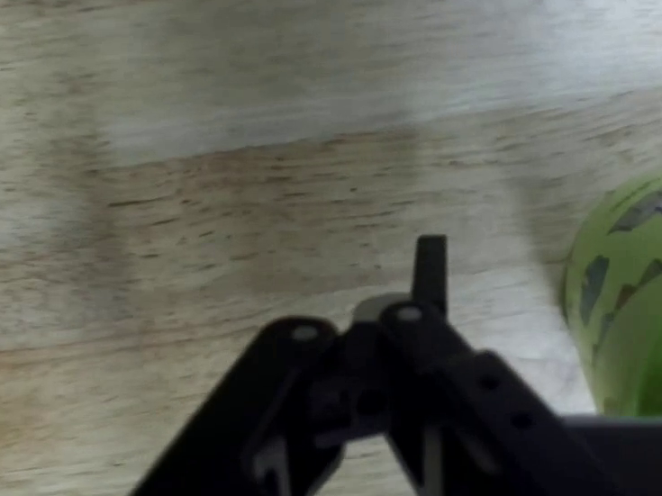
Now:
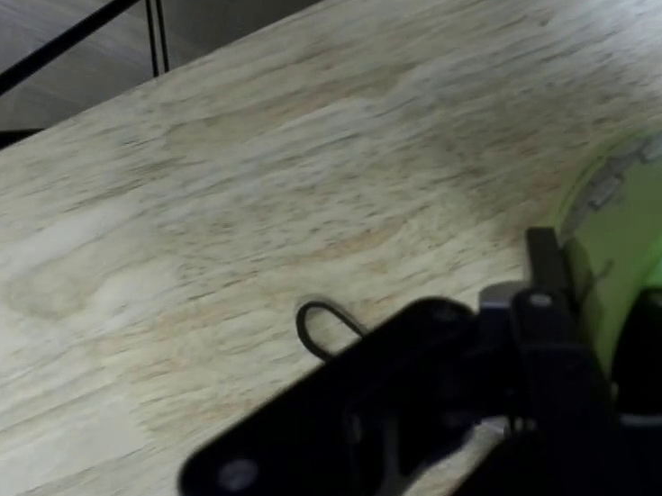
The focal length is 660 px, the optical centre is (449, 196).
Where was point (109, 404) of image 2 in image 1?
out of view
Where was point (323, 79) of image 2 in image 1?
out of view
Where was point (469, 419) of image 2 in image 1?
on the gripper
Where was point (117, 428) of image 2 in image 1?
out of view
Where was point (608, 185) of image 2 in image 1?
moved
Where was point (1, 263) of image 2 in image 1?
out of view
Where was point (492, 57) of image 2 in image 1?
out of view
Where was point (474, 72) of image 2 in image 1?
out of view
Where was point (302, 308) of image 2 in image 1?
out of view
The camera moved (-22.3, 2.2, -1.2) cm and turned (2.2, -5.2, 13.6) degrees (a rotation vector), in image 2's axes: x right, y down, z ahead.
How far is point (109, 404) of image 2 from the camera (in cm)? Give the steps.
Match in image 1: out of view, so can't triangulate
Depth: about 28.4 cm
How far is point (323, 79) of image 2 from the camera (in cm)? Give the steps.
Match in image 1: out of view, so can't triangulate
Depth: about 25.5 cm
